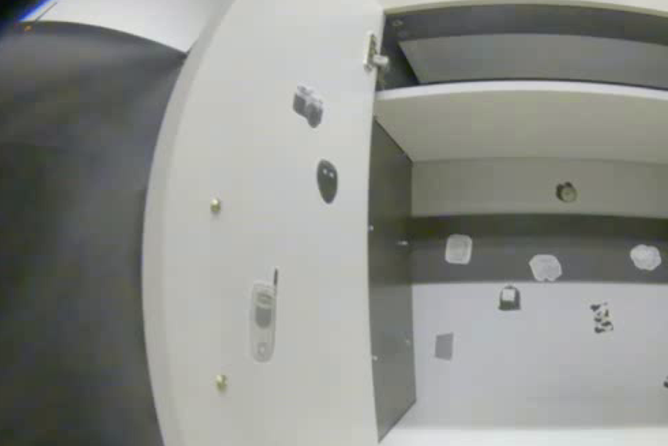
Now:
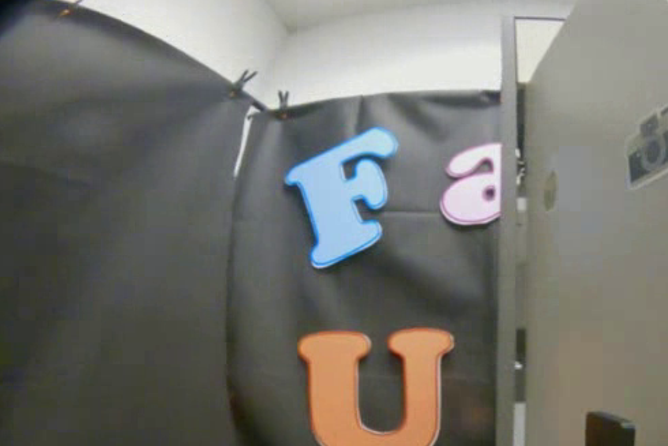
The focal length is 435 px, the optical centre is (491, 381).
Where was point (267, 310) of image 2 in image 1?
hidden
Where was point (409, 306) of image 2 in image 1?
hidden
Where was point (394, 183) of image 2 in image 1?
hidden
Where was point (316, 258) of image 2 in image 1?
hidden
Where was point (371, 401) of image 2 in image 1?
hidden
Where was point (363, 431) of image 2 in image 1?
hidden
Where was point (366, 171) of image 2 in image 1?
hidden
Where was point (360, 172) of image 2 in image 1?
hidden
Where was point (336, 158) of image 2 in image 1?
hidden
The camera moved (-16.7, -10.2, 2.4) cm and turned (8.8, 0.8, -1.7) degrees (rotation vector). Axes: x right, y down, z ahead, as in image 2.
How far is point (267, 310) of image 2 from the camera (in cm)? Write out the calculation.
In image 1: hidden, so can't triangulate
Depth by eye ≈ 81.6 cm
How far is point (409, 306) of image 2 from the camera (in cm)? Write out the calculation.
In image 1: hidden, so can't triangulate
Depth by eye ≈ 85.5 cm
